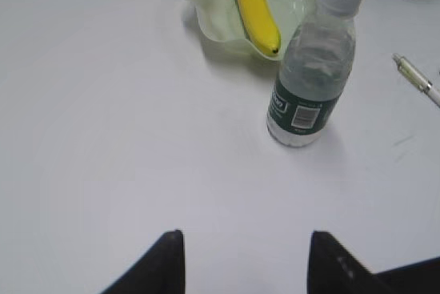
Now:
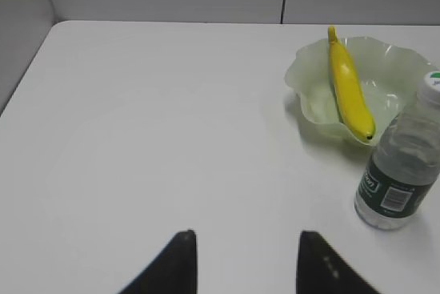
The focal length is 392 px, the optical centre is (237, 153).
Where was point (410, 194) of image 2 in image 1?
[318, 110]
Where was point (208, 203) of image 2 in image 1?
[108, 149]
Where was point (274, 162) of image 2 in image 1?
[178, 90]
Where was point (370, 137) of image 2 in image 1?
[276, 50]
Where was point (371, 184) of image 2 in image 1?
[280, 104]
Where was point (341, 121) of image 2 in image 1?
[245, 34]
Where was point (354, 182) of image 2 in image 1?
[265, 101]
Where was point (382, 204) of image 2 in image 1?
[292, 123]
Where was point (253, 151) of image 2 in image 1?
[152, 79]
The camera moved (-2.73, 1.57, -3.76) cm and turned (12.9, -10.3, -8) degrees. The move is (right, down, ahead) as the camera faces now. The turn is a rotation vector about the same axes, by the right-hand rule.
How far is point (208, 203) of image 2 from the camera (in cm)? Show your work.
Match in image 1: (108, 149)
Lens distortion: small
With the camera's turn undone = (108, 149) rotated by (-12.9, 10.3, 8) degrees = (177, 224)
Disparity in x = 177 - 208 = -31 px
Pixels from centre = 177 - 237 = -60 px
Depth = (focal length · move right - pixels from centre · move ahead) / disparity = (392 · (-2.73) - (-60) · (-3.76)) / (-31) = (-1070.16 - 225.6) / (-31) = -1295.76 / (-31) = 41.8 cm
